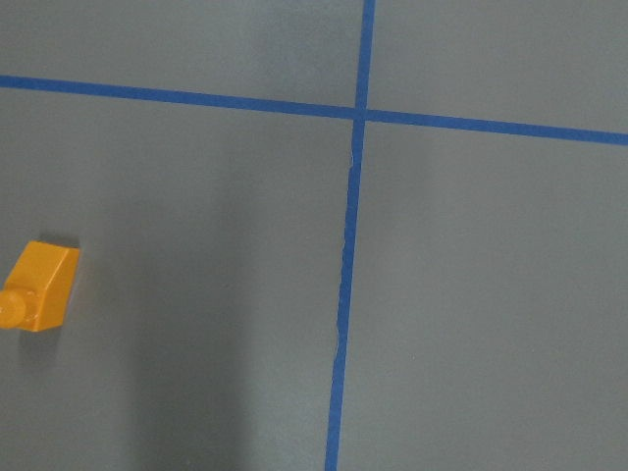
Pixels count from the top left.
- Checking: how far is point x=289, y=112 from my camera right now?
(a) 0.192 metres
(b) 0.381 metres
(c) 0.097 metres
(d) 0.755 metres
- b
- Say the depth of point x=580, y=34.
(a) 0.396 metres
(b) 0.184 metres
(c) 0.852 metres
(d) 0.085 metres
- a
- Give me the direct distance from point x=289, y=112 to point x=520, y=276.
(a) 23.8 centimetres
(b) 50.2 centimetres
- a
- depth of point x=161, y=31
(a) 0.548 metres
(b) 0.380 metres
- b
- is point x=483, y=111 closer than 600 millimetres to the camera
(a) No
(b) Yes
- b
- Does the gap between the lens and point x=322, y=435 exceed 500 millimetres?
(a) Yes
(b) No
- b
